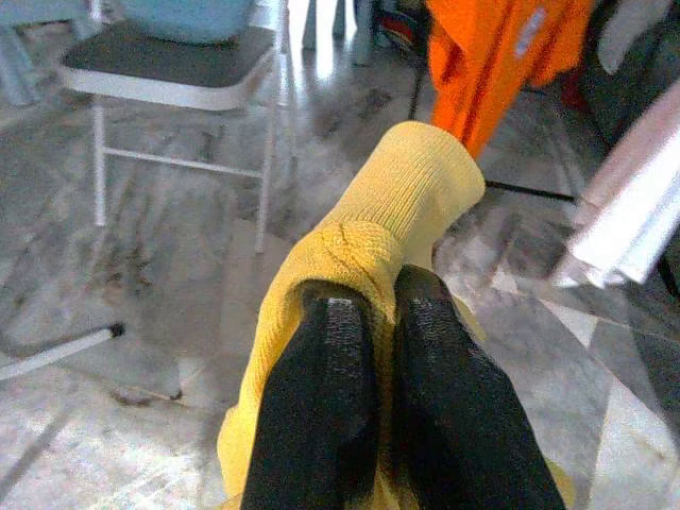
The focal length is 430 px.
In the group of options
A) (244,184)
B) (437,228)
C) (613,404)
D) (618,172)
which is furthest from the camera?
(244,184)

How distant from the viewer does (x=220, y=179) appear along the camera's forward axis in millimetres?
1157

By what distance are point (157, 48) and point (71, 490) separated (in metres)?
0.794

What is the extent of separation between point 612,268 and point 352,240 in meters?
0.765

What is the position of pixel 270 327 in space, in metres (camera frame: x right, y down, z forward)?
(-0.015, 0.016, 0.090)

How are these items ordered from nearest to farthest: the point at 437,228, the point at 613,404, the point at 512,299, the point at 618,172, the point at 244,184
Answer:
the point at 437,228
the point at 618,172
the point at 613,404
the point at 512,299
the point at 244,184

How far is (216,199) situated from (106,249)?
28.0 cm

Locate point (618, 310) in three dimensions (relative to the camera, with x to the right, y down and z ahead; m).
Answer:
(0.633, 0.133, 0.989)

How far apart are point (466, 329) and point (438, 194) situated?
0.153ft

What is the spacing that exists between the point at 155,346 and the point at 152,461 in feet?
0.693

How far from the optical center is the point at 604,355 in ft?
2.986

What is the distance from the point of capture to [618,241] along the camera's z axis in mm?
681

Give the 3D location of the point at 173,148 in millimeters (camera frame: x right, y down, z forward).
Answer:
(-484, -298, 1222)

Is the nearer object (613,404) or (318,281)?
(318,281)

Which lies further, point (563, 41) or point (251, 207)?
point (251, 207)

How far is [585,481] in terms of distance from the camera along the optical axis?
748mm

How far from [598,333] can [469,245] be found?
343 millimetres

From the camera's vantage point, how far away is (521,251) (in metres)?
1.087

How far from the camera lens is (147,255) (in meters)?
0.966

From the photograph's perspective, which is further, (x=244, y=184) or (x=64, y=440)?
(x=244, y=184)

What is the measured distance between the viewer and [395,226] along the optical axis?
94 mm

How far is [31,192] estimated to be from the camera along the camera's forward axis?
106.5 cm

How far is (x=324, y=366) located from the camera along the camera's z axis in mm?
62
